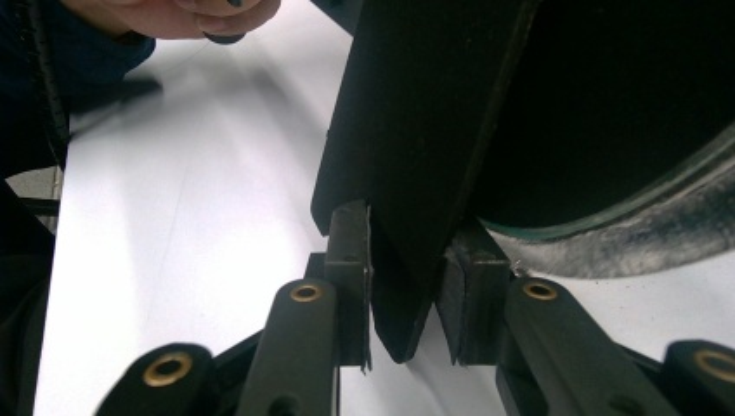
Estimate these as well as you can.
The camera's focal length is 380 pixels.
Which is nearer in depth, the spot at x=148, y=266 or the spot at x=136, y=78?
[A] the spot at x=136, y=78 [B] the spot at x=148, y=266
Answer: B
Is the spot at x=456, y=203 more in the foreground than the spot at x=91, y=78?
[A] No [B] Yes
Answer: B
Report the depth value at the spot at x=435, y=276.
[A] 14cm [B] 8cm
Answer: B
How far does the spot at x=148, y=266 sit from the spot at x=456, y=203?
[A] 36cm [B] 15cm [C] 10cm [D] 23cm
Answer: B
How far away from the viewer does the spot at x=411, y=184 sit?
[A] 8cm [B] 5cm
Answer: A
Estimate the distance from the camera to the spot at x=487, y=245.
[A] 2cm [B] 7cm [C] 4cm
Answer: B
